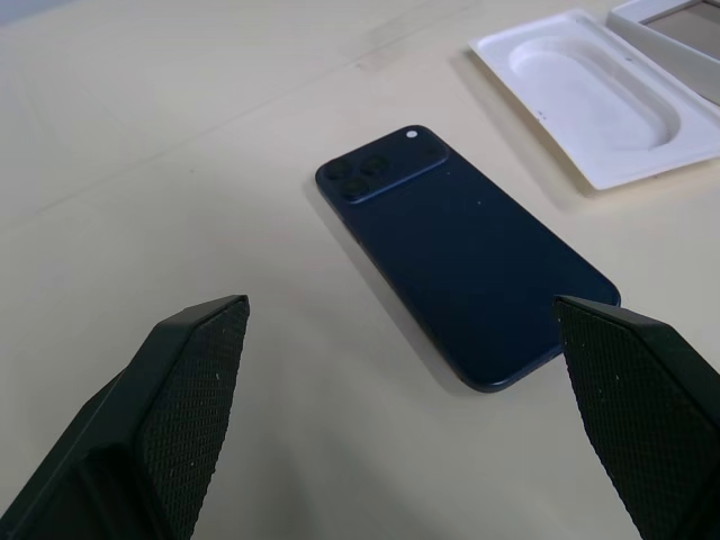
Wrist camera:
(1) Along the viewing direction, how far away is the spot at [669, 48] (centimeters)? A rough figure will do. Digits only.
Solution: 26
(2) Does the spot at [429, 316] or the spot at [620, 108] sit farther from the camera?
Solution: spot at [620, 108]
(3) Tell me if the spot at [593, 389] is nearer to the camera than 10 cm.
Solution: yes
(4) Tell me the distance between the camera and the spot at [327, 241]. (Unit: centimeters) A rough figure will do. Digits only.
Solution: 21
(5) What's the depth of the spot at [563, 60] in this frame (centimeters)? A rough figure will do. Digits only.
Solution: 28
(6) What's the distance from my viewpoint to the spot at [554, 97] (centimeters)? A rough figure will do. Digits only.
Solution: 26
